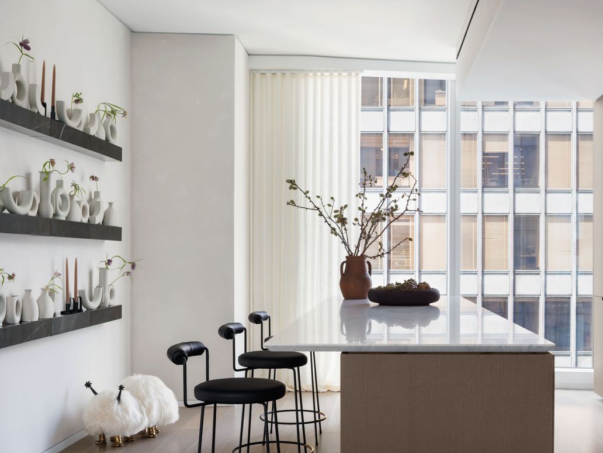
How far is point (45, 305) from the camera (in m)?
3.404
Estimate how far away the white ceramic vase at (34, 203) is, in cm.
330.7
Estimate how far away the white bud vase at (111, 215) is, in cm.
421.5
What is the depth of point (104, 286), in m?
4.160
